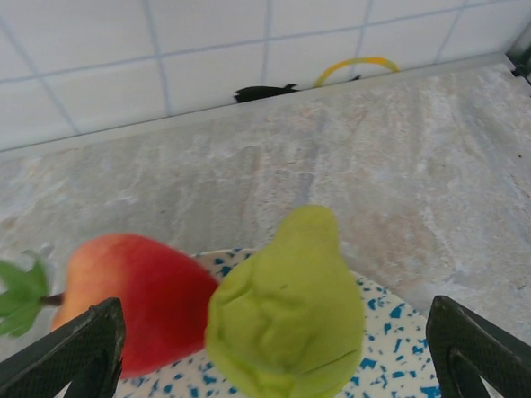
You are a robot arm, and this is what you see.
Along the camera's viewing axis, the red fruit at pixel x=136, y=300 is 136 mm out.
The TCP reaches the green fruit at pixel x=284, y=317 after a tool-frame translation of 3 mm right, 19 mm down and 18 mm forward.
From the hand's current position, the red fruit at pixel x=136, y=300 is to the left.
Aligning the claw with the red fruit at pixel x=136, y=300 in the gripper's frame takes 54 mm left and 26 mm down.
